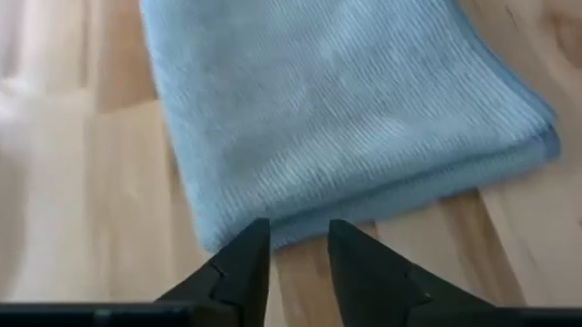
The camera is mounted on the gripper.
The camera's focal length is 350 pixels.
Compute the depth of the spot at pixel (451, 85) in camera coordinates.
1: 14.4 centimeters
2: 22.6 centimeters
1: 14.4 centimeters
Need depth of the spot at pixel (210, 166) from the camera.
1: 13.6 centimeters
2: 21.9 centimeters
1: 13.6 centimeters
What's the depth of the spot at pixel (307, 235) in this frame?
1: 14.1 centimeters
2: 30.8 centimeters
1: 14.1 centimeters
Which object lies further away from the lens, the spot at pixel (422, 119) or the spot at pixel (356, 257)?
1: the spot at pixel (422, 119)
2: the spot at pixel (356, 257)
1: the spot at pixel (422, 119)
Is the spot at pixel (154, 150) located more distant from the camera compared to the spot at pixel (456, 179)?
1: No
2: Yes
2: Yes
